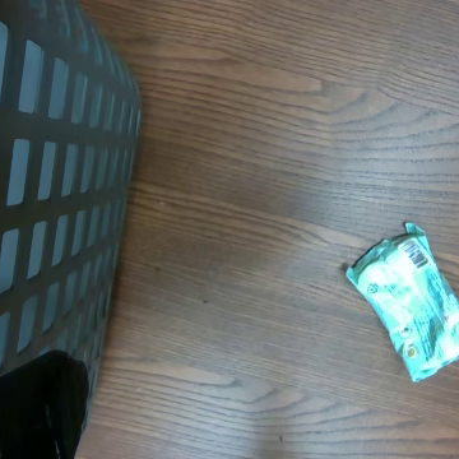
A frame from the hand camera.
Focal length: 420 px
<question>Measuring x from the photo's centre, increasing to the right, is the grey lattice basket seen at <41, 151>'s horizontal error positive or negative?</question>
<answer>negative</answer>
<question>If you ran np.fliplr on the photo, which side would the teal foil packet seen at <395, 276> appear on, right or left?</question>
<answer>left</answer>
